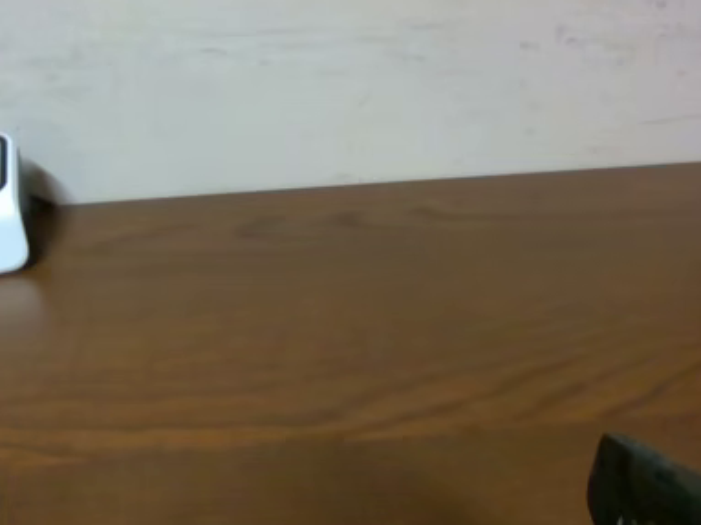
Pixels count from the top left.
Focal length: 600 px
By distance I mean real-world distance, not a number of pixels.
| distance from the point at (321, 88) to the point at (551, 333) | 0.31 m. |
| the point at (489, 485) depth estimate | 0.29 m. |
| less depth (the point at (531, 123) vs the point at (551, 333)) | The point at (551, 333). |
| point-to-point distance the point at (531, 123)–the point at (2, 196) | 0.49 m. |
